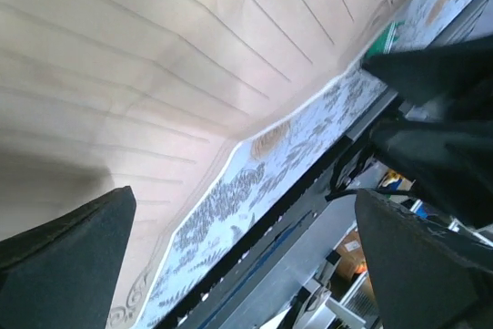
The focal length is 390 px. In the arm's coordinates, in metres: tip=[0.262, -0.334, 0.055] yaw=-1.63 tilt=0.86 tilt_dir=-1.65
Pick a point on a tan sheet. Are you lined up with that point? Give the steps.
Tan sheet: at (83, 52)
Spot straight below the gripper: (169, 141)
Error right in the image ≈ -0.021 m
Error up in the image ≈ 0.059 m
Image right, in the arm's axes = (cos(yaw), sin(yaw)) = (cos(-1.63), sin(-1.63)) = (-0.059, -0.998)
Image up, in the arm's axes = (-sin(yaw), cos(yaw)) = (0.998, -0.059)
Move = error right · image right + error up · image up = -0.021 · (-0.059, -0.998) + 0.059 · (0.998, -0.059) = (0.060, 0.017) m
Goal = tip + move = (0.262, -0.334) + (0.060, 0.017) = (0.322, -0.317) m
Distance to move = √(0.060² + 0.017²) = 0.062 m
Lined up (within 0.02 m)? 0.062 ≥ 0.02, so no
